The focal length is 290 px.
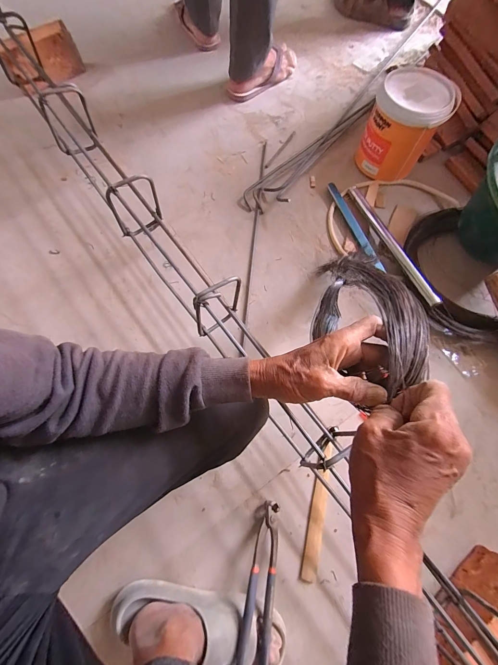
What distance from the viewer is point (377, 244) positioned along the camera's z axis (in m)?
0.686

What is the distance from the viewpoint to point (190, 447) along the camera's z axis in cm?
35.0

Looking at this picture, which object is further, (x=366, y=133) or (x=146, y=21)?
(x=146, y=21)

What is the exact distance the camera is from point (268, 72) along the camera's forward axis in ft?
2.582

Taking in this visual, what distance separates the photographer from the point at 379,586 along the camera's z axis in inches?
6.99

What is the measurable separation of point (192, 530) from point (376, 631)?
441 millimetres

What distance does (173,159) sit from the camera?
0.756m

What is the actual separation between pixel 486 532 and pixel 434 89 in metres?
0.878

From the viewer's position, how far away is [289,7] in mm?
904

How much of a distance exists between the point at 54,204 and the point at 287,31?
852mm

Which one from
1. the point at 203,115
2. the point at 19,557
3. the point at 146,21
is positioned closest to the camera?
the point at 19,557

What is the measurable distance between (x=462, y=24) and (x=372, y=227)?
1.631 ft

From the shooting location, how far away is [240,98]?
31.48 inches

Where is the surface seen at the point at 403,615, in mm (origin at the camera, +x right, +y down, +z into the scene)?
(89, 163, 166)

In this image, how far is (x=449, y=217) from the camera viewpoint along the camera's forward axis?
0.696 meters

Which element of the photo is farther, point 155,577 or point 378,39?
point 378,39

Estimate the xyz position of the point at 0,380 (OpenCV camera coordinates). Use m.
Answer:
(-0.194, 0.037, 0.225)

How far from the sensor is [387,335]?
29.1 centimetres

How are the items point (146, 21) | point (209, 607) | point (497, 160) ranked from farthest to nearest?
point (146, 21) > point (497, 160) > point (209, 607)

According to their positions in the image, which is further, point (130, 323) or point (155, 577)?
point (130, 323)

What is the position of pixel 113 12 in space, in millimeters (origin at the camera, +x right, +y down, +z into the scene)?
(-443, -1048, 943)

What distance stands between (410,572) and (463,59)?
1.039m

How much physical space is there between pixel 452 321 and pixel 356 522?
544 millimetres
